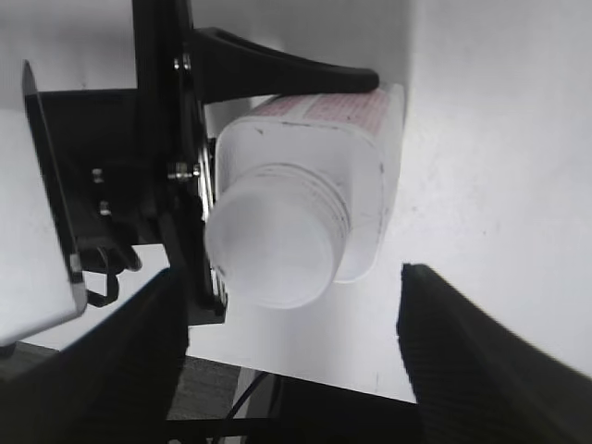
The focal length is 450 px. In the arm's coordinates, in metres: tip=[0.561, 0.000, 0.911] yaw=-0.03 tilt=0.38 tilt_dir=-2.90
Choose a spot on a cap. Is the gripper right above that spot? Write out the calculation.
Cap: pixel (273, 244)
Going straight down, the gripper lands at: (297, 293)
Gap right in the picture: about -0.008 m
Gap up in the picture: about 0.013 m
Picture right, in the arm's axes = (cos(yaw), sin(yaw)) = (cos(-0.03), sin(-0.03)) = (1.000, -0.030)
Picture up, in the arm's axes = (-sin(yaw), cos(yaw)) = (0.030, 1.000)
Move = gap right * picture right + gap up * picture up = -0.008 * (1.000, -0.030) + 0.013 * (0.030, 1.000) = (-0.008, 0.013) m
Target = tip + move = (0.561, 0.000) + (-0.008, 0.013) = (0.553, 0.013) m
Distance to move = sqrt((-0.008)^2 + 0.013^2) = 0.015 m
Lined up (within 0.02 m)? 0.015 < 0.02, so yes
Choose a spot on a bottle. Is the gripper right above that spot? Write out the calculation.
Bottle: pixel (356, 157)
Going straight down, the gripper lands at: (297, 293)
Gap right in the picture: about 0.006 m
Gap up in the picture: about 0.028 m
Picture right, in the arm's axes = (cos(yaw), sin(yaw)) = (cos(-0.03), sin(-0.03)) = (1.000, -0.030)
Picture up, in the arm's axes = (-sin(yaw), cos(yaw)) = (0.030, 1.000)
Move = gap right * picture right + gap up * picture up = 0.006 * (1.000, -0.030) + 0.028 * (0.030, 1.000) = (0.007, 0.028) m
Target = tip + move = (0.561, 0.000) + (0.007, 0.028) = (0.568, 0.028) m
Distance to move = sqrt(0.007^2 + 0.028^2) = 0.029 m
Lined up (within 0.02 m)? 0.029 >= 0.02, so no
